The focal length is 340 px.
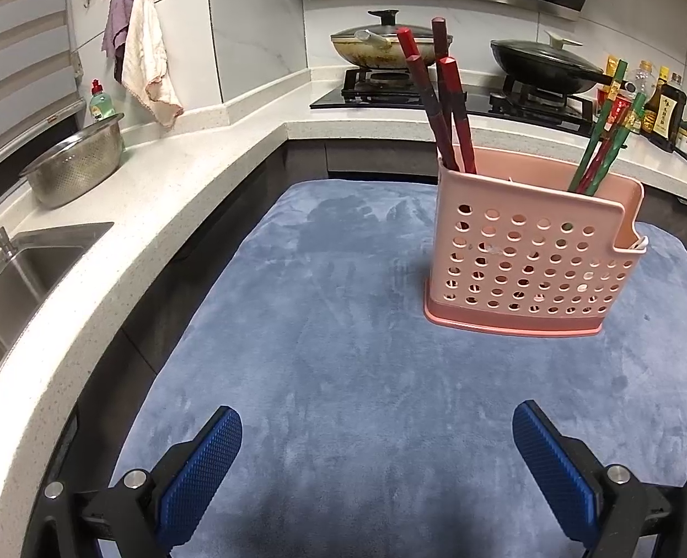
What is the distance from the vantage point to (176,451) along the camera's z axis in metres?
0.075

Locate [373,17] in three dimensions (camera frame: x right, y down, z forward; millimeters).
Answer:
(75, -880, 886)

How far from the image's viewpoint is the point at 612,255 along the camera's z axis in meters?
0.202

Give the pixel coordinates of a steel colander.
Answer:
(76, 164)

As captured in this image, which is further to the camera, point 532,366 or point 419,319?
point 419,319

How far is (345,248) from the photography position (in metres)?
0.387

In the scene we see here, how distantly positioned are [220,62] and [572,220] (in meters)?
0.718

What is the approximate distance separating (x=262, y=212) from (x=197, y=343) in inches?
14.41

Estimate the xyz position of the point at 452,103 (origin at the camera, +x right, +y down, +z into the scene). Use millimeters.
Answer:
(56, -96, 159)

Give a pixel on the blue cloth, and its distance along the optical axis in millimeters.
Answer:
[363,368], 268 millimeters

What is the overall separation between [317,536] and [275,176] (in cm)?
61.9

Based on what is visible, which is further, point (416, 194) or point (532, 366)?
point (416, 194)

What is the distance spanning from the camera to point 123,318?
29.8 cm

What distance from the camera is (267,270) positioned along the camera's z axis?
370 millimetres

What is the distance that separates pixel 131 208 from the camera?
41.1cm

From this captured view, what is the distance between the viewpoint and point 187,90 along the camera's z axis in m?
0.619

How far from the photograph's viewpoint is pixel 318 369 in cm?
27.2

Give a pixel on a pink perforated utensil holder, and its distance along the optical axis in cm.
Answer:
(531, 258), 22.4 cm

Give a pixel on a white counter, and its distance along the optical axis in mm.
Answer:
(98,258), 326 mm

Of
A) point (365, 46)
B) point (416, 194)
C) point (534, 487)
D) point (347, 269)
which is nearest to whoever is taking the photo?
point (534, 487)

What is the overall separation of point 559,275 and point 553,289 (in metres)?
0.016
